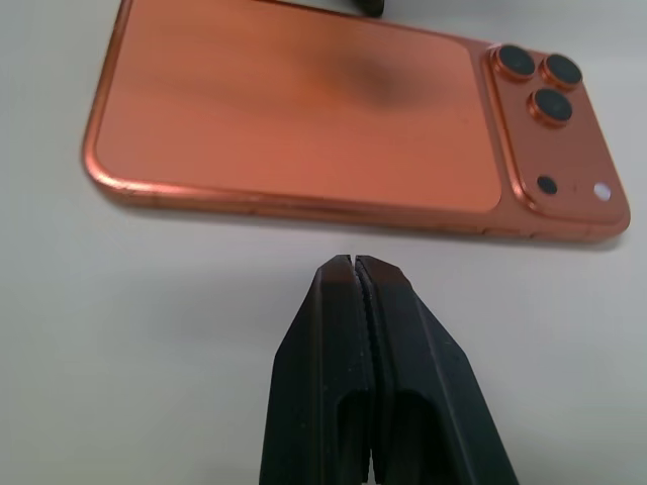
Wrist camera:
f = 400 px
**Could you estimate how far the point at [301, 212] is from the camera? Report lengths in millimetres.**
Depth: 110 millimetres.

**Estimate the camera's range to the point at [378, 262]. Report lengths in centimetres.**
That's 8.3 centimetres.

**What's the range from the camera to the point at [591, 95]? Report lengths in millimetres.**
Somewhere near 163 millimetres.

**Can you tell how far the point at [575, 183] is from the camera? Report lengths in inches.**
About 5.3 inches from the camera.

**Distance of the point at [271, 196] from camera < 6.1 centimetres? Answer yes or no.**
no

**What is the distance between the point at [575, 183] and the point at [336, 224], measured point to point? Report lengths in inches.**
About 3.4 inches apart.

